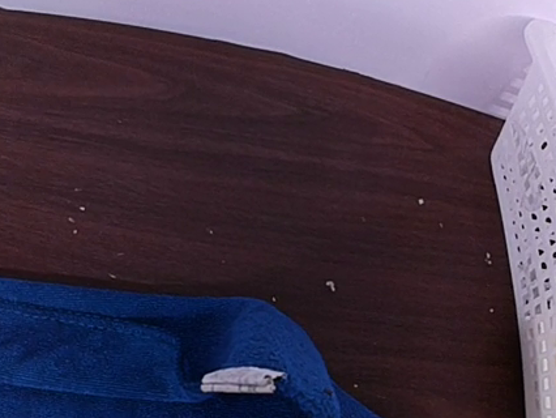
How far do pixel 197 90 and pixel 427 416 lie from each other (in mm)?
232

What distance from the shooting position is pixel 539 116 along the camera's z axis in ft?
0.72

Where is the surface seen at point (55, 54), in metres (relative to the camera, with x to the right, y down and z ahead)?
(-0.148, -0.101, 0.256)

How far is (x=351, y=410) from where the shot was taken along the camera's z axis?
0.644 feet

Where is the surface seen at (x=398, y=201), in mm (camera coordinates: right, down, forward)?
(74, -4, 266)

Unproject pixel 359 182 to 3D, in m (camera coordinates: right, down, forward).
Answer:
(0.049, -0.016, 0.265)

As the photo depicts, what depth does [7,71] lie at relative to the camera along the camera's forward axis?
0.24 m

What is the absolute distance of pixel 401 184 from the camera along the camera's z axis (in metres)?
0.27

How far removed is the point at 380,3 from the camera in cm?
25.5

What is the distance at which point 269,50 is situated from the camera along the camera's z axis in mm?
298

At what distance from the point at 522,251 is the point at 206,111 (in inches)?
8.26

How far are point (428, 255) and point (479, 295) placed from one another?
4.2 cm

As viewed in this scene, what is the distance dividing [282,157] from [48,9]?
0.20 meters

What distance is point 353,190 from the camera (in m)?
0.26

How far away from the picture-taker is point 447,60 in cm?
28.8

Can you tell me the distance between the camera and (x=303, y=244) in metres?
0.24

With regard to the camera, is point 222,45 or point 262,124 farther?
point 222,45

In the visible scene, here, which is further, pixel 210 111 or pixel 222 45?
pixel 222 45

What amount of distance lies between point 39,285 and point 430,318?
0.21 m

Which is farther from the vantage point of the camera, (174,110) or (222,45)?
(222,45)

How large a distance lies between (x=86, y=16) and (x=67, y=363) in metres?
0.23
